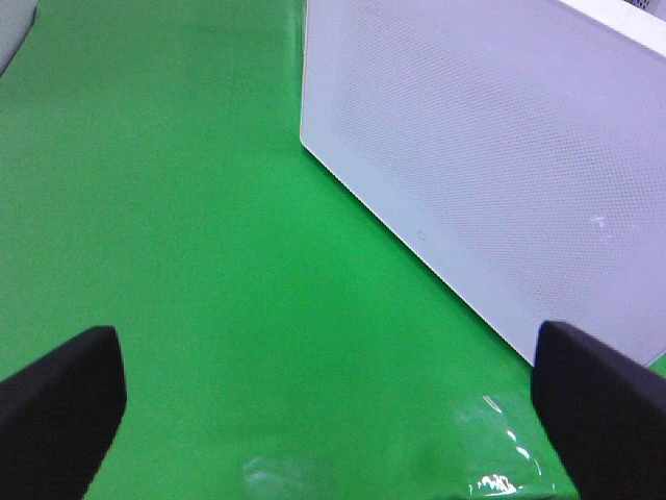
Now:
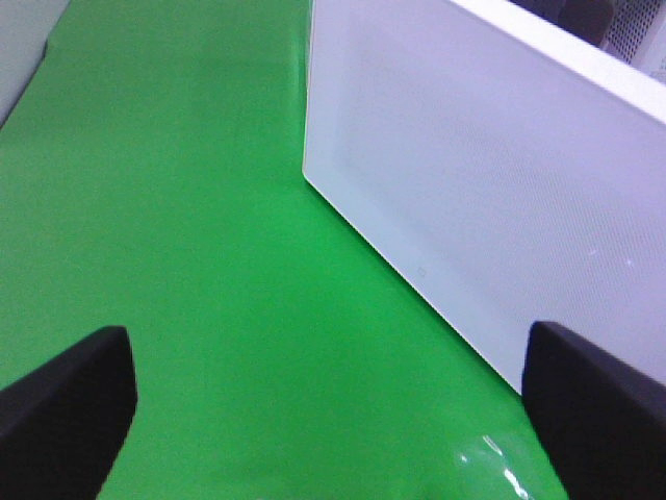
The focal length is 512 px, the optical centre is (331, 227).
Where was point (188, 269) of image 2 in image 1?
[185, 235]
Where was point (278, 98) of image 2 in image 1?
[274, 64]
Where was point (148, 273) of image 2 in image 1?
[144, 240]
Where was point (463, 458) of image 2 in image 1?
[463, 417]
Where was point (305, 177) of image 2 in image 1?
[302, 143]
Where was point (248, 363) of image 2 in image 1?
[246, 327]
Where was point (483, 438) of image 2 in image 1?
[483, 397]
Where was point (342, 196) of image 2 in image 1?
[340, 160]
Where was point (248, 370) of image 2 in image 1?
[246, 334]
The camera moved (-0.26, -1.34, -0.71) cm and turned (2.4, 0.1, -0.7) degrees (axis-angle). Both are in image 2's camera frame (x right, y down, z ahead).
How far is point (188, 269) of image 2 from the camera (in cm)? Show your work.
Same point in image 1: (185, 235)
Lens distortion: small
Without the rotation = (185, 235) rotated by (-2.4, -0.1, 0.7) degrees = (184, 255)
Parallax in y = 255 - 269 = -14 px
Pixels from centre = 255 - 227 = 28 px
Depth = (focal length * move down - pixels from centre * move ahead) / parallax = (512 * (-1.34) - 28 * (-0.71)) / (-14) = (-686.08 - (-19.88)) / (-14) = -666.2 / (-14) = 47.6 cm
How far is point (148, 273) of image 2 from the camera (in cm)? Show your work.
Same point in image 1: (144, 240)
Lens distortion: small
Without the rotation = (144, 240) rotated by (-2.4, -0.1, 0.7) degrees = (142, 259)
Parallax in y = 259 - 273 = -14 px
Pixels from centre = 259 - 227 = 32 px
Depth = (focal length * move down - pixels from centre * move ahead) / parallax = (512 * (-1.34) - 32 * (-0.71)) / (-14) = (-686.08 - (-22.72)) / (-14) = -663.36 / (-14) = 47.4 cm
